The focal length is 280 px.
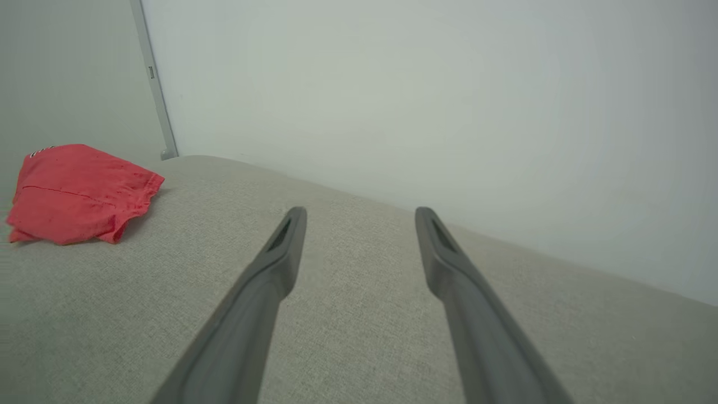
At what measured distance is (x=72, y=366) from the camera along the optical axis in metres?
0.210

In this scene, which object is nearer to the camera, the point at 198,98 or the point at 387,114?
the point at 387,114

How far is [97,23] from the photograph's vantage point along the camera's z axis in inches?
28.02

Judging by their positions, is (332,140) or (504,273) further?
(332,140)

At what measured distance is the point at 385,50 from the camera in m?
0.524

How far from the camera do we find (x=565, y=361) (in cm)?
23.8

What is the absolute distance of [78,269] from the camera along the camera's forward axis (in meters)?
0.292

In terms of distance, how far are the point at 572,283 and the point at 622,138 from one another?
0.264 m

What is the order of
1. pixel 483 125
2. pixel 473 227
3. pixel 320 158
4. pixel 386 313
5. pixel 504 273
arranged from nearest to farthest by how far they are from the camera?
pixel 386 313 < pixel 504 273 < pixel 483 125 < pixel 473 227 < pixel 320 158

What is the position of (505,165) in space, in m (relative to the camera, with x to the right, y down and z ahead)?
(0.277, -0.064, 0.510)

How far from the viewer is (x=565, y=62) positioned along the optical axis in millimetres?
413

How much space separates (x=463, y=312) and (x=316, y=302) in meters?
0.232

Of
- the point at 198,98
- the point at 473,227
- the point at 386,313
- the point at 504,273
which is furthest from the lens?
the point at 198,98

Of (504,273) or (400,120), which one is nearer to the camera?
(504,273)

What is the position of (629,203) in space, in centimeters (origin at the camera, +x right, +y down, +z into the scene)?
(46.0, 0.7, 44.4)

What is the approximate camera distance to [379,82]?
0.553 metres

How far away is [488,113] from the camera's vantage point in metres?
0.489

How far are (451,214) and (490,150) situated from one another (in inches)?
6.16

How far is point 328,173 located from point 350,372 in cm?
52.5

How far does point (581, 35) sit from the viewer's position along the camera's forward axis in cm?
39.2

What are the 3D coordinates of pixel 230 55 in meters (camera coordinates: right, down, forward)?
(-0.328, -0.369, 0.692)

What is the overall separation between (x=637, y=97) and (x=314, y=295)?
54.1 centimetres

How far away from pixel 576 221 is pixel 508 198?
12.2cm
